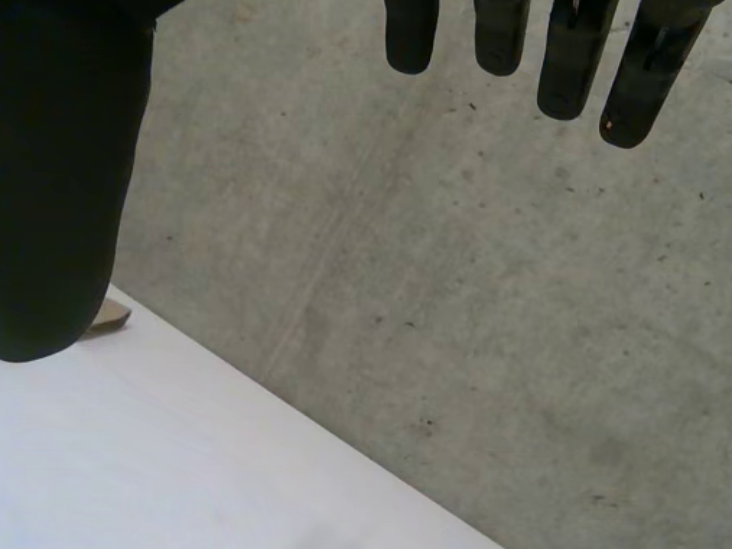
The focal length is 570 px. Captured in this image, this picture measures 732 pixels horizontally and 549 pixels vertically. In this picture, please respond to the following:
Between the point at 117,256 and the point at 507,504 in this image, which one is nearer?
the point at 507,504

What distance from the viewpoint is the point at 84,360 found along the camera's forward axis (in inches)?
22.61

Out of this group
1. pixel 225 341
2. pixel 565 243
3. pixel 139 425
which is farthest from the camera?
pixel 225 341

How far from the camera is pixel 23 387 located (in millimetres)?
484

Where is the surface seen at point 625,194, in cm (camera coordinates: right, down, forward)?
(28.1, -8.7, 60.2)

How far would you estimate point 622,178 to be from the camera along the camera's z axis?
603 millimetres

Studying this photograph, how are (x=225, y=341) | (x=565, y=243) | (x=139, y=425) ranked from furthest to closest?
1. (x=225, y=341)
2. (x=565, y=243)
3. (x=139, y=425)

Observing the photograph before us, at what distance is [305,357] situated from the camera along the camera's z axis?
2.357ft

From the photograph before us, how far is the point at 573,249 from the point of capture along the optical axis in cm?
61.9

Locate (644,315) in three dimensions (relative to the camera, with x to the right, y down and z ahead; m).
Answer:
(0.299, 0.044, 0.597)

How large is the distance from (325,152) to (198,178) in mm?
183

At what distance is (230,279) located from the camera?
751mm

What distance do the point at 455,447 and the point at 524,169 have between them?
329 millimetres

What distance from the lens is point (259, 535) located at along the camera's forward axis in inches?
17.96

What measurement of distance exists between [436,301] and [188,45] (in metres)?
0.48

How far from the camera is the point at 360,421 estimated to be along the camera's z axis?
0.70 m

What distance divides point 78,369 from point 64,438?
0.387 ft

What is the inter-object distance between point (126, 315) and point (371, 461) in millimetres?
339

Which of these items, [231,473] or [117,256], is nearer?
[231,473]

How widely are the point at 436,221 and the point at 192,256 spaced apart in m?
0.33

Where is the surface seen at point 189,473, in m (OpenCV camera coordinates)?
(-0.149, 0.169, 0.488)

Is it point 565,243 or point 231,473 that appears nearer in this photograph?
point 231,473

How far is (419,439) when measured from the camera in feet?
2.21
